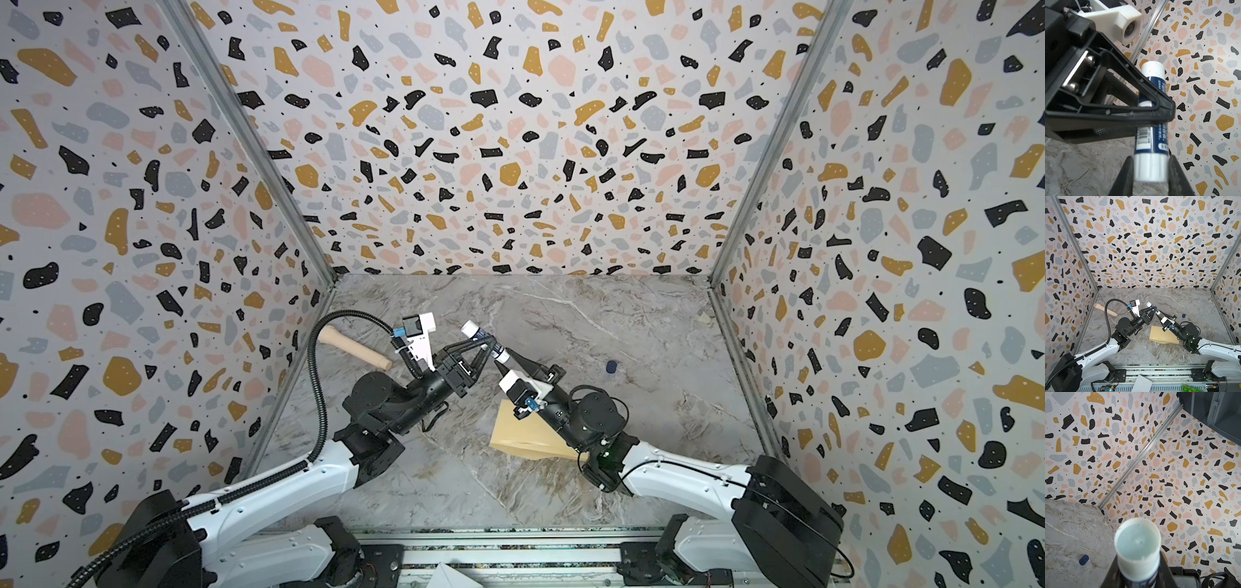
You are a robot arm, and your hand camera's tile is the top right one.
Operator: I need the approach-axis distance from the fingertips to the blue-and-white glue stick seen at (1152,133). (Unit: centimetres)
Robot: About 0.8 cm
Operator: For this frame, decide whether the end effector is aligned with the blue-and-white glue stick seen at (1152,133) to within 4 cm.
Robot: Yes
